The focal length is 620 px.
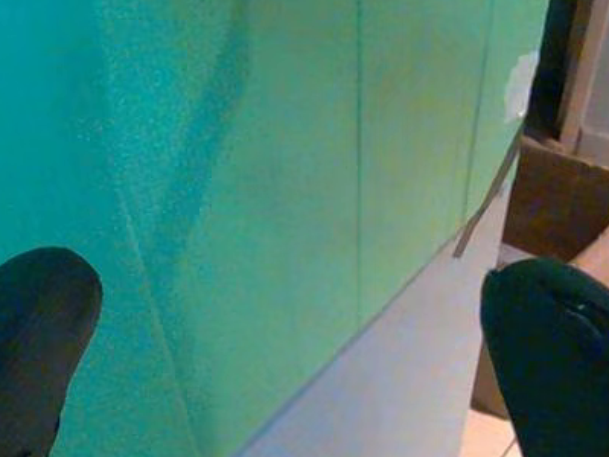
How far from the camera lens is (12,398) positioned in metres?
0.065

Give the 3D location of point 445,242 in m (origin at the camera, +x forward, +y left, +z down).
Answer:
(0.427, -0.093, 0.010)

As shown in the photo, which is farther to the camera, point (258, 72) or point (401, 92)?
point (401, 92)

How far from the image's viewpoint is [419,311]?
0.432m

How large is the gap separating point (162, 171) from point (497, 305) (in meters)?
0.125

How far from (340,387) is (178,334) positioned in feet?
0.556

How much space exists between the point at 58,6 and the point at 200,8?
48 millimetres

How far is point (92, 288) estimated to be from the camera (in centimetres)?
9.4

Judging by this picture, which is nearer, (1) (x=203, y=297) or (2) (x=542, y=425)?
(2) (x=542, y=425)

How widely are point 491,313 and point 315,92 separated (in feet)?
0.540

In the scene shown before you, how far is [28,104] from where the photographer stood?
5.85 inches

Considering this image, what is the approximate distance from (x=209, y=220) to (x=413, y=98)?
0.475 feet

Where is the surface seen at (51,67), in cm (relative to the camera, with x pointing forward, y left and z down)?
(15.1, 6.4, -4.0)

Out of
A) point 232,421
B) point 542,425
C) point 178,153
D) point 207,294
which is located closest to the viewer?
point 542,425

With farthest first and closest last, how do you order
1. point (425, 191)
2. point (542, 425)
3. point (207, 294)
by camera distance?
point (425, 191), point (207, 294), point (542, 425)

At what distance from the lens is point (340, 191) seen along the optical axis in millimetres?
288

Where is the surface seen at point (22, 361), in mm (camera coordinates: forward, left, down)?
(67, 32, 15)

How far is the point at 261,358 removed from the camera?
0.279 meters

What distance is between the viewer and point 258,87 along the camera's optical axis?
0.218m

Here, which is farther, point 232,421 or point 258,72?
point 232,421

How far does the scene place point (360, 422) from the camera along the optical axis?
41.7cm

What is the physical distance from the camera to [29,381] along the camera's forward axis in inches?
2.72

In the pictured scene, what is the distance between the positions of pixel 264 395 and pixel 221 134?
13.9 centimetres
